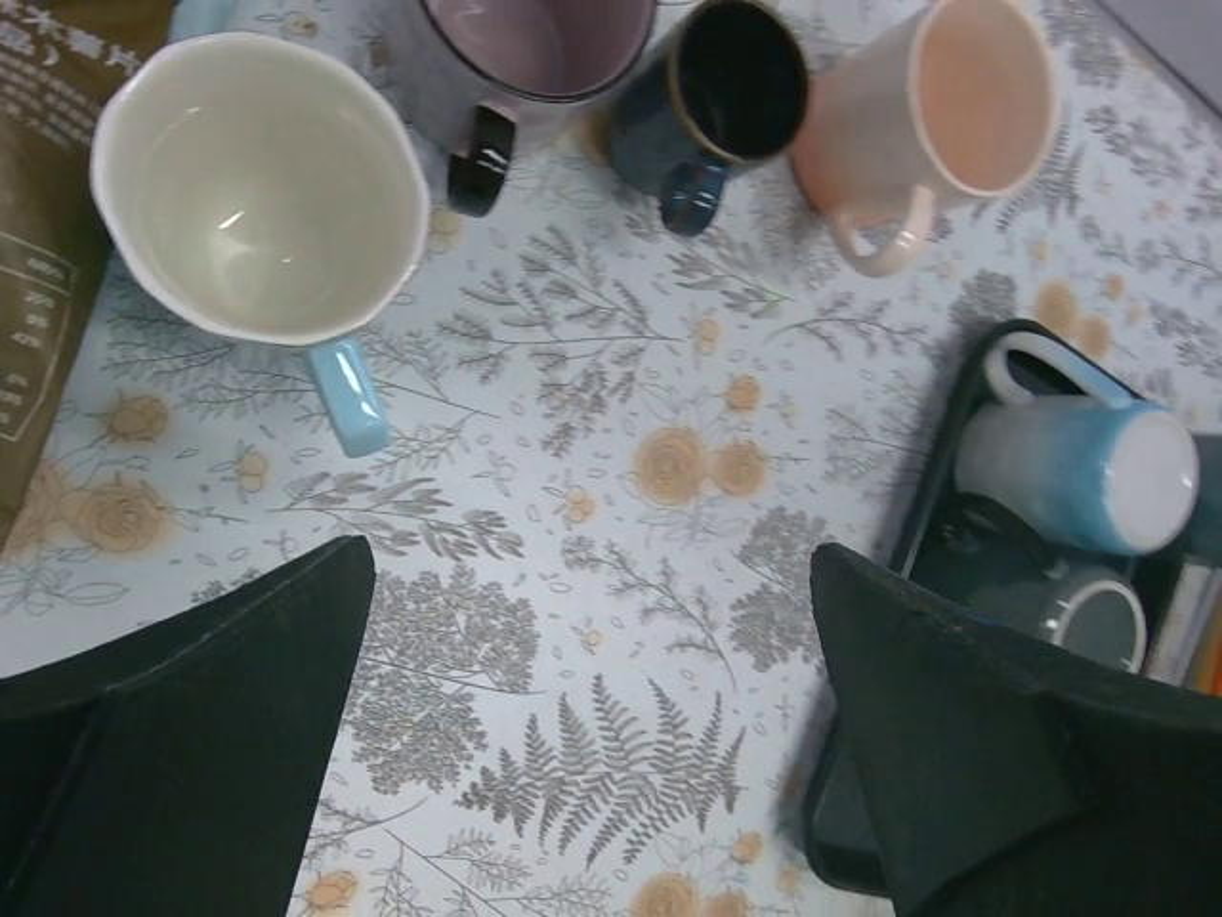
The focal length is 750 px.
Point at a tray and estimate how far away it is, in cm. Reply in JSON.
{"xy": [842, 854], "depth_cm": 43.3}
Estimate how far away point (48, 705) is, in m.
0.07
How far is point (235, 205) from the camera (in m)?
0.29
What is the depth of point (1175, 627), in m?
0.54
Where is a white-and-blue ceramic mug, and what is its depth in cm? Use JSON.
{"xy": [1096, 467], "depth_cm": 37.2}
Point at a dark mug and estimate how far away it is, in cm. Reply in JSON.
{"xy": [485, 77], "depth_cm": 24.4}
